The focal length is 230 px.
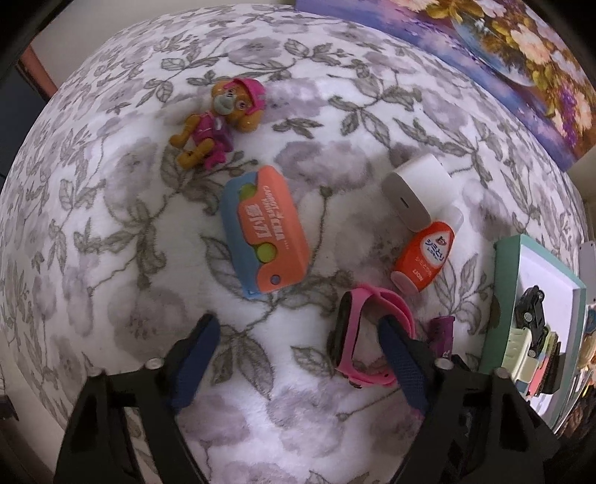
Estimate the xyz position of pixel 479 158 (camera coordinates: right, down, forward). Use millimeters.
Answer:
(183, -97, 159)

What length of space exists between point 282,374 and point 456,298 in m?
0.133

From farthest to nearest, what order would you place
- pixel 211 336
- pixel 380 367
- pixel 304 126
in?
pixel 304 126
pixel 380 367
pixel 211 336

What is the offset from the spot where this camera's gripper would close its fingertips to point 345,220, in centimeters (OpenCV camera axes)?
(3.1, -5.7, 1.1)

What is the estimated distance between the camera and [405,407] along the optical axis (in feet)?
0.404

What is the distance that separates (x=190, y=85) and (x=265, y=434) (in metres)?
0.297

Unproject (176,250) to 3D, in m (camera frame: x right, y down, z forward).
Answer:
(-0.078, -0.003, 0.133)

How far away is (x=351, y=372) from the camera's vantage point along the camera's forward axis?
11.3 cm

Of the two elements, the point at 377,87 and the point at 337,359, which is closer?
the point at 337,359

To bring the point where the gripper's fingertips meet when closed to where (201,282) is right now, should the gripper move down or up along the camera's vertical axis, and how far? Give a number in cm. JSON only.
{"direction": "up", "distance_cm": 1.9}

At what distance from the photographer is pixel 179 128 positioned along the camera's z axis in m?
0.145

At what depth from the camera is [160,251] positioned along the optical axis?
0.434ft

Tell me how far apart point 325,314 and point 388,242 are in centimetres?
6.2

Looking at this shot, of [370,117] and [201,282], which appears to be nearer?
[201,282]

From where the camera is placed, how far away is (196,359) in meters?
0.084

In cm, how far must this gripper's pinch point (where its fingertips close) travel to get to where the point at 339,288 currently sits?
3.0

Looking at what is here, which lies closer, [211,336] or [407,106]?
[211,336]

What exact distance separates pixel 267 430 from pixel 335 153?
196 millimetres

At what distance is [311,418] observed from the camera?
0.120m

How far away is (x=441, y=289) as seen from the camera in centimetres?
13.7

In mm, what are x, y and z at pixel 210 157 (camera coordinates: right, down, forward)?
(-56, -64, 132)

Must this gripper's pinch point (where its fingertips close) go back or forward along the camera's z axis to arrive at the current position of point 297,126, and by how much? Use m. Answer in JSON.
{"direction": "forward", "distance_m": 0.021}

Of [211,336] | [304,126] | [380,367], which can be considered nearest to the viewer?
[211,336]

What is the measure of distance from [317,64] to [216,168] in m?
0.150

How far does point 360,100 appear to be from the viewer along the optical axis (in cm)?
15.9

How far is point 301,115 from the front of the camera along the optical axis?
153mm

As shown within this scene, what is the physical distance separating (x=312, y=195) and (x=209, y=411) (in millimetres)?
158
